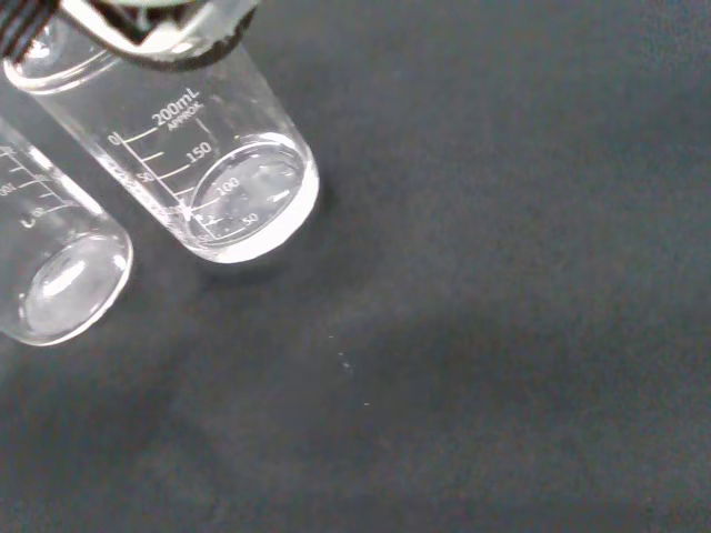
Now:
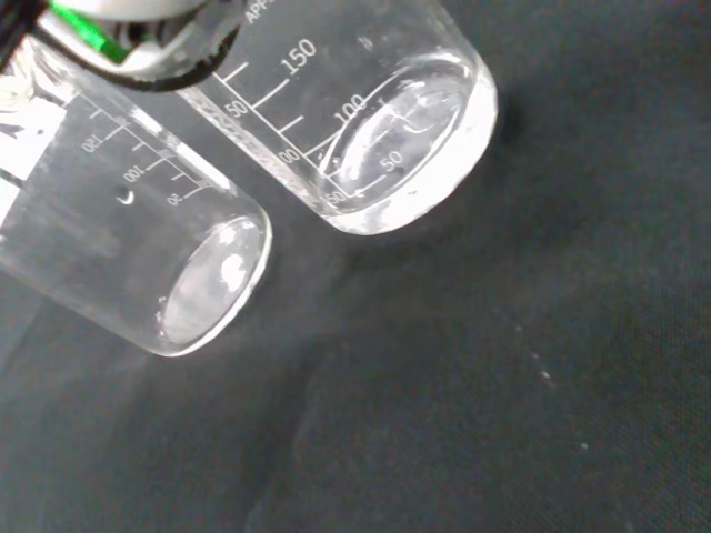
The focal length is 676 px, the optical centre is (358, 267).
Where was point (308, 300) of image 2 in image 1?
[173, 307]
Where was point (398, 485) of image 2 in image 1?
[254, 433]
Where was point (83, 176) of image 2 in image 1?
out of view
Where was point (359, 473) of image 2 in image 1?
[225, 427]
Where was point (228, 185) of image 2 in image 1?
[96, 208]
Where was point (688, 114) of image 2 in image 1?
[431, 215]
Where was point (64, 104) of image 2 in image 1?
out of view
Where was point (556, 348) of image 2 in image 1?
[353, 349]
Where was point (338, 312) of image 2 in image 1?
[200, 318]
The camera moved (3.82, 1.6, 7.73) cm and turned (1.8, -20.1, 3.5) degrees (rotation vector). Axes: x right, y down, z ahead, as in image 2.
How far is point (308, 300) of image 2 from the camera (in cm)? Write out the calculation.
Match in image 1: (173, 307)
Lens distortion: small
Corrected for the turn = (173, 307) rotated by (-1.8, 20.1, -3.5) degrees = (418, 331)
Parallax in x = 418 - 308 = 110 px
Pixels from centre = 418 - 358 = 60 px
Depth = (focal length * move right - pixels from centre * move ahead) / parallax = (676 * 3.82 - 60 * 7.73) / 110 = (2582.32 - 463.8) / 110 = 2118.52 / 110 = 19.3 cm
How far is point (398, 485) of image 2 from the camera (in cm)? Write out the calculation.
Match in image 1: (254, 433)
Lens distortion: small
Corrected for the turn = (254, 433) rotated by (-1.8, 20.1, -3.5) degrees = (505, 457)
Parallax in x = 505 - 398 = 107 px
Pixels from centre = 505 - 358 = 147 px
Depth = (focal length * move right - pixels from centre * move ahead) / parallax = (676 * 3.82 - 147 * 7.73) / 107 = (2582.32 - 1136.31) / 107 = 1446.01 / 107 = 13.5 cm
